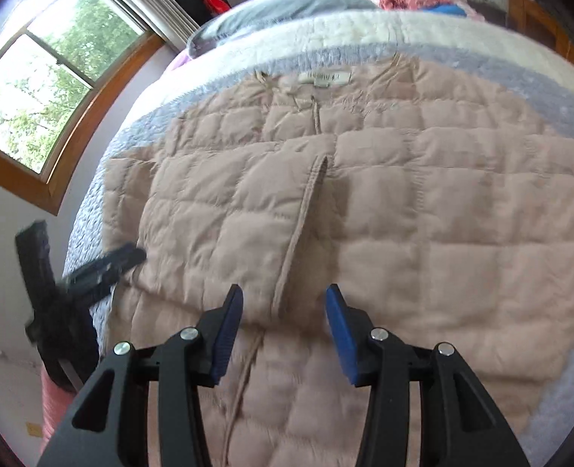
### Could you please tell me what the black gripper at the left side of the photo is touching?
The end of a beige quilted sleeve

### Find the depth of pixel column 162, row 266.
201 millimetres.

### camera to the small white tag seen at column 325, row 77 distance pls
213 millimetres.

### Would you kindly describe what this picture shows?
A beige quilted coat is spread out on what looks like a bed with one sleeve folded across its front, while black robot grippers reach in from the left and the bottom, and a wood-framed window is at the upper left.

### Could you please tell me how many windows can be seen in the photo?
There is one window in view.

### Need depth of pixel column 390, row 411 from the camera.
43 millimetres.

